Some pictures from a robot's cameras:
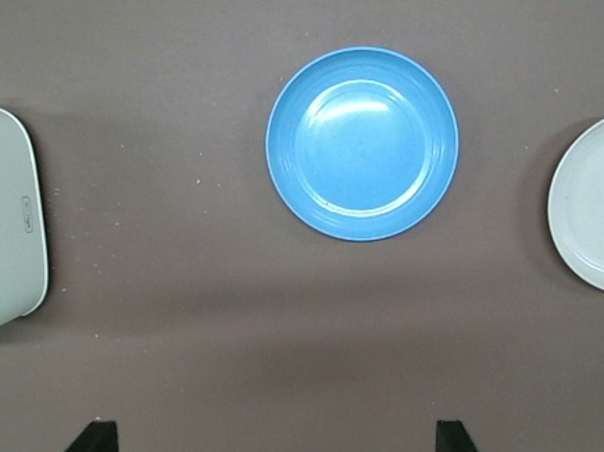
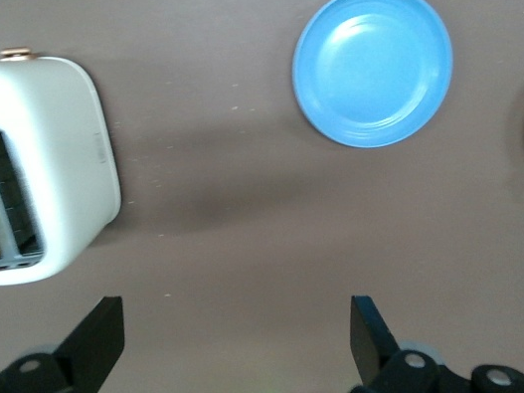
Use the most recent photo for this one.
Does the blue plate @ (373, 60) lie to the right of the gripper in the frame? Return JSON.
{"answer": true}
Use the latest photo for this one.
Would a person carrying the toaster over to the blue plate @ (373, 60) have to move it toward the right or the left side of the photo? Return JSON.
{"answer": "right"}
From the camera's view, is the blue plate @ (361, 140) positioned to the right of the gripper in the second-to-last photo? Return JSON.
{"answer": true}
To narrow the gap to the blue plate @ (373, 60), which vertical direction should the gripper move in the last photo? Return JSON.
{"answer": "up"}
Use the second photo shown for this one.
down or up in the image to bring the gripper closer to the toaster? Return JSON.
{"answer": "up"}
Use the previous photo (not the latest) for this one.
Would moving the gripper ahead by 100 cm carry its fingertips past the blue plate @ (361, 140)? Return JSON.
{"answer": true}
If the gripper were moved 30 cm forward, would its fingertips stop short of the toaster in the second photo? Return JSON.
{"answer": false}
